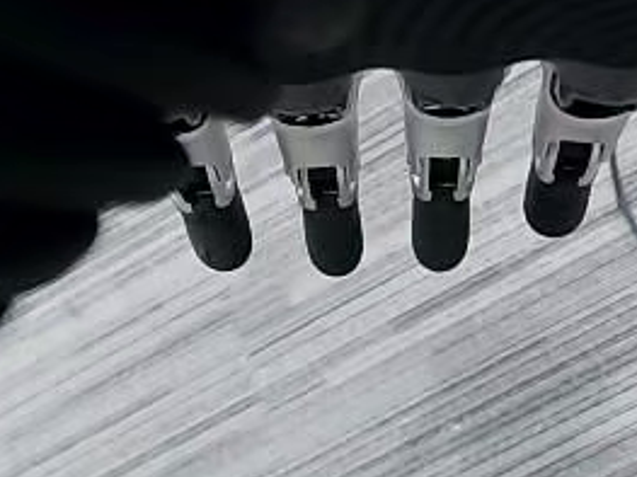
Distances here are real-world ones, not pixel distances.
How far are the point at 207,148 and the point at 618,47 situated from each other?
92 mm

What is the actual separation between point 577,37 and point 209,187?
0.112m

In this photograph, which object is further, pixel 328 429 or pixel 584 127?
pixel 328 429

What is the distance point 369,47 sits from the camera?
0.286ft

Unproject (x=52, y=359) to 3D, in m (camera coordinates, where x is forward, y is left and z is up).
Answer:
(0.851, 0.286, -0.133)

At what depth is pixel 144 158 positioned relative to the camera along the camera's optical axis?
7.0cm

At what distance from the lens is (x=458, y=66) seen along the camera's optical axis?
9.4 cm

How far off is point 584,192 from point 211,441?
0.638 m

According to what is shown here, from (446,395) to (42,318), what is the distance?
18.40 inches

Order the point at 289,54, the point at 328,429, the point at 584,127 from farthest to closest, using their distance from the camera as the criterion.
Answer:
the point at 328,429
the point at 584,127
the point at 289,54

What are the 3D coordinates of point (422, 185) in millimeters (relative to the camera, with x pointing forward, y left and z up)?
(161, -22, 11)

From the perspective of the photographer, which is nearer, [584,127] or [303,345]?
[584,127]

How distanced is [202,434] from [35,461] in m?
0.208

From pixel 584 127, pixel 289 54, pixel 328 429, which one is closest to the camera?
pixel 289 54

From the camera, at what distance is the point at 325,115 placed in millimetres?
128

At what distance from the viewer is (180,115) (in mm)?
74

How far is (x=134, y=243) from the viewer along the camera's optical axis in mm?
835

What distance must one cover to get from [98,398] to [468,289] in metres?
0.410

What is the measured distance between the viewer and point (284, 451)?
711 millimetres

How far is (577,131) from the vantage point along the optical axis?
0.414 feet

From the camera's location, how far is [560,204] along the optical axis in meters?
0.164

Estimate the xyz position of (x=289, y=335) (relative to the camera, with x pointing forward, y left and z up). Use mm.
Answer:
(734, 27, -94)
